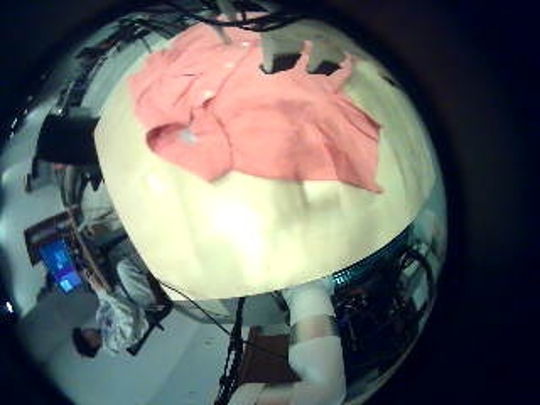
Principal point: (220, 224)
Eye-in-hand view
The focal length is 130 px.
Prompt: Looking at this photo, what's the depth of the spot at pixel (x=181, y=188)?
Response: 24 cm

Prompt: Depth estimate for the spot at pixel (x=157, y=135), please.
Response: 21 cm

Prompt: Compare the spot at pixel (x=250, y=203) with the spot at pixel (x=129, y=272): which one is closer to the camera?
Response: The spot at pixel (x=250, y=203)

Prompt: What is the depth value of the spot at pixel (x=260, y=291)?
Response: 26 cm

